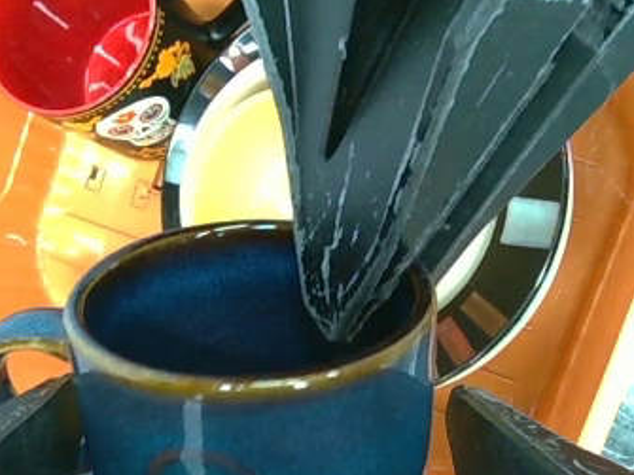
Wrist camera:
distance left right from fingers to the red mug at <91, 42>, in cm?

11.6 cm to the left

how far the dark blue swirl-patterned mug at <256, 449> from gripper fingers
Measure in cm.

4.6 cm

Along the approach direction, how far must the gripper still advance to reach the red mug at <91, 42>, in cm?

34.8 cm

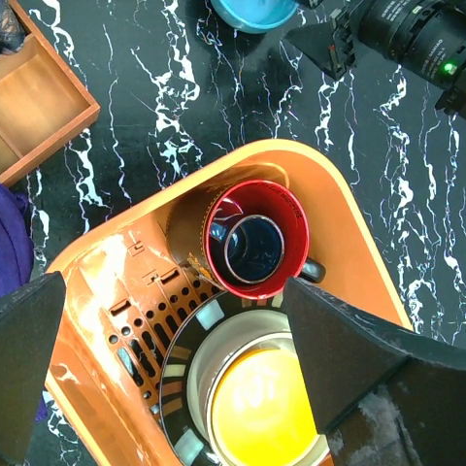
distance left right from fingers to the patterned plate at <193, 450>, in cm?

1.5 cm to the right

how far the wooden tray at <10, 112> from gripper fingers
Measure in cm.

32.9 cm

